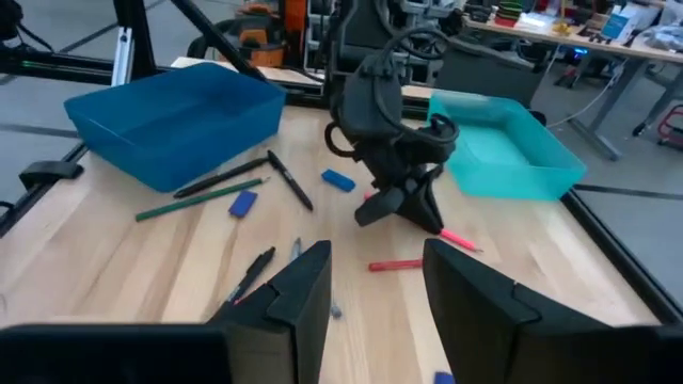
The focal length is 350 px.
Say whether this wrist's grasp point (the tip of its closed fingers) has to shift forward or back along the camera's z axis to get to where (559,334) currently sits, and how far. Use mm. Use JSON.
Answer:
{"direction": "back", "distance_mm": 60}

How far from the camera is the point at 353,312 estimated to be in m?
0.346

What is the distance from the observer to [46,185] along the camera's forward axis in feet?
1.379

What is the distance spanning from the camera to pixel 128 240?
1.223 ft

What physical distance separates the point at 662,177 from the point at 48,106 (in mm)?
4226

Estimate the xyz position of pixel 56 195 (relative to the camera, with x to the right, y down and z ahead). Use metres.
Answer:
(-0.342, 0.003, 0.408)

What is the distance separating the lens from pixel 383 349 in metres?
0.320

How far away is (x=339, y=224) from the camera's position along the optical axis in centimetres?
44.2

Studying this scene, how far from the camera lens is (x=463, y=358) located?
0.079 metres

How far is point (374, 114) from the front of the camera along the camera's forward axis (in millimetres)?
344

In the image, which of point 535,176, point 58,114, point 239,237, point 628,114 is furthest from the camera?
point 628,114

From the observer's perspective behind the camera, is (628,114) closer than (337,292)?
No

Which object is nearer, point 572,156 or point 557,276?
point 557,276

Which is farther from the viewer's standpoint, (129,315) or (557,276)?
(557,276)

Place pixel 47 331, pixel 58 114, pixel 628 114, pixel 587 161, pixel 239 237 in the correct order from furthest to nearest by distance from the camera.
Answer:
pixel 628 114 → pixel 587 161 → pixel 58 114 → pixel 239 237 → pixel 47 331

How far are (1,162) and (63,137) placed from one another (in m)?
0.299

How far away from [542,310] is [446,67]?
2.234 metres

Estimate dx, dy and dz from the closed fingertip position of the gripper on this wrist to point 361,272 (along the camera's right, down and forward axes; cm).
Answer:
(1.0, 6.9, 27.8)

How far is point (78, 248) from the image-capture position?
1.169 feet

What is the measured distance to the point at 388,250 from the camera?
41.9 cm

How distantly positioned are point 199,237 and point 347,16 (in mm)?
302

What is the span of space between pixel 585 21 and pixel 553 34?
0.468 metres

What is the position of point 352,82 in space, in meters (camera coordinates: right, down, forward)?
(0.010, -0.110, 0.342)

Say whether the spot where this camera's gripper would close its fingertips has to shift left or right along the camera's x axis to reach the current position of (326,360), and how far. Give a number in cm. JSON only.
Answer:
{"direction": "left", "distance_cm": 2.6}

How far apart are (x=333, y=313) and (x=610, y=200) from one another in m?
2.568

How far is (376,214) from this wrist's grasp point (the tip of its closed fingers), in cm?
27.7

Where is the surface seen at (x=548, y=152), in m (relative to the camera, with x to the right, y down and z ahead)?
(0.349, -0.071, 0.586)
